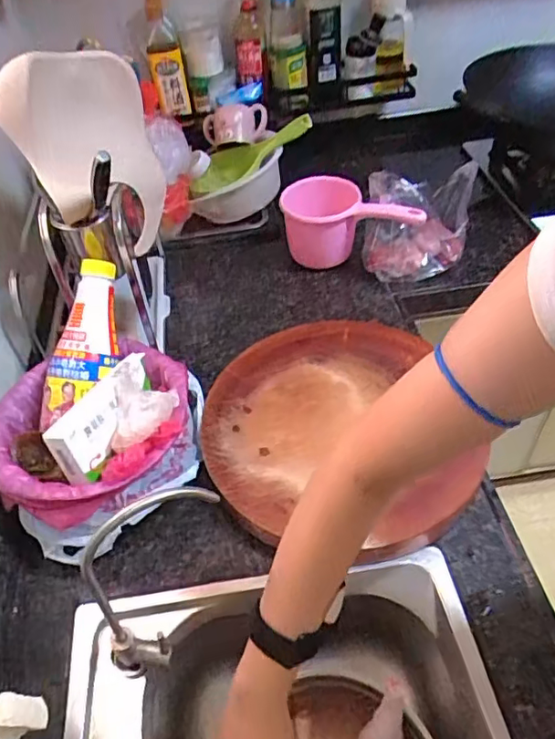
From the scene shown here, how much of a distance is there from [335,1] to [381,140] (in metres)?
0.341

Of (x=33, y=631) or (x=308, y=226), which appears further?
(x=308, y=226)

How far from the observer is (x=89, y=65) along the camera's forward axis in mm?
665

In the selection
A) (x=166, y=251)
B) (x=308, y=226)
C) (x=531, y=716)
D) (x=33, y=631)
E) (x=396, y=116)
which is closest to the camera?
(x=531, y=716)

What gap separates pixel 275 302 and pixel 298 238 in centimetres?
11.3

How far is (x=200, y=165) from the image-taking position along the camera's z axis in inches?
41.26

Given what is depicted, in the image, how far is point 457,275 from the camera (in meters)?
0.990

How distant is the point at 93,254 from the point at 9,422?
23.1 cm

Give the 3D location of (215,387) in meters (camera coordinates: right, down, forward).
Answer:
(-0.086, 0.025, 0.781)

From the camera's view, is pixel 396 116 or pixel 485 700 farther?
pixel 396 116

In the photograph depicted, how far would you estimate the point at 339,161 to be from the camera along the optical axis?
51.58 inches

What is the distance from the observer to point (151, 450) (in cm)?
60.1

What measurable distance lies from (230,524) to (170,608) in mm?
115

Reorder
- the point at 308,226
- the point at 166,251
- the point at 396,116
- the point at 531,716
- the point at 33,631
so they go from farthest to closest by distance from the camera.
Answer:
1. the point at 396,116
2. the point at 166,251
3. the point at 308,226
4. the point at 33,631
5. the point at 531,716

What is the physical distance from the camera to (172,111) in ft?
3.660

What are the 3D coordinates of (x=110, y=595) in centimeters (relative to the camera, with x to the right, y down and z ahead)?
(-18.9, 25.6, 62.4)

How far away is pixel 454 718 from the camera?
0.567 m

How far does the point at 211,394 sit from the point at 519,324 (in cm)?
50.3

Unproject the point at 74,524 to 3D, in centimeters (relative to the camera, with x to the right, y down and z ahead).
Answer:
(-21.9, 16.7, 59.4)

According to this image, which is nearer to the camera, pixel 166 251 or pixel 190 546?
pixel 190 546

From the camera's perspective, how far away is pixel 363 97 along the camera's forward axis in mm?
1200

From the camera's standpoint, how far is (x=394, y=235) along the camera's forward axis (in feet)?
3.171

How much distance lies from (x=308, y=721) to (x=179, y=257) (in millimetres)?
786
